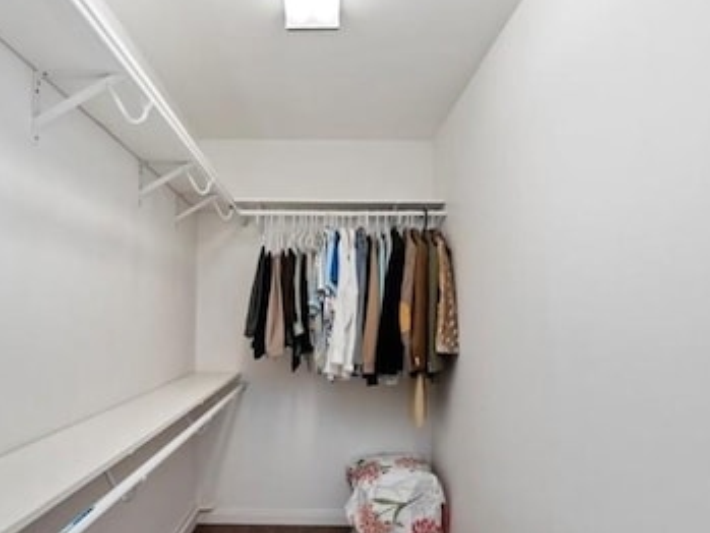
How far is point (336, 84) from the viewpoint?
2.34 meters

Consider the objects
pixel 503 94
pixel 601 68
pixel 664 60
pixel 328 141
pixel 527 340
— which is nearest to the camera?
pixel 664 60

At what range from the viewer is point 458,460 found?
2.28 meters

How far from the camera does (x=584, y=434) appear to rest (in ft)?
4.07

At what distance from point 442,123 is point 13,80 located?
2.11 metres

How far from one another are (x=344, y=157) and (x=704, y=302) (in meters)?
2.36

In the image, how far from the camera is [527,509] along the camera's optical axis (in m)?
1.54

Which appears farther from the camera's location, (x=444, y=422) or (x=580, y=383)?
(x=444, y=422)

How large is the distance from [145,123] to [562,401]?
160cm

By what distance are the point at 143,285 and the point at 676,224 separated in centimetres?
194

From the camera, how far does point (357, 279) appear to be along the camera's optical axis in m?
2.53

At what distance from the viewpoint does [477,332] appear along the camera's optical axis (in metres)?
2.10

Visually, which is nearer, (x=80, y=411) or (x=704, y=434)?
(x=704, y=434)

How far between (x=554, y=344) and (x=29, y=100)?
164cm

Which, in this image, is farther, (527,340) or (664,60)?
(527,340)

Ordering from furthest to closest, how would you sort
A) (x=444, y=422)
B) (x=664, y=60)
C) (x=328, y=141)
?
(x=328, y=141) > (x=444, y=422) > (x=664, y=60)

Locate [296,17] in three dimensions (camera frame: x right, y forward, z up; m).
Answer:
(-0.23, 1.78, 0.88)

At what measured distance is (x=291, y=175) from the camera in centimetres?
299

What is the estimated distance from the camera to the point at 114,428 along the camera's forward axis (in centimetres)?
137

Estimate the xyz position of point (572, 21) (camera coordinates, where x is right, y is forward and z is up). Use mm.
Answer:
(584, 1427, 660)

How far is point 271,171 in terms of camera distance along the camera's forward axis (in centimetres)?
299

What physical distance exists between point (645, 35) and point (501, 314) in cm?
99

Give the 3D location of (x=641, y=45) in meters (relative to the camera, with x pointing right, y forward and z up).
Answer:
(0.61, 1.13, 0.46)
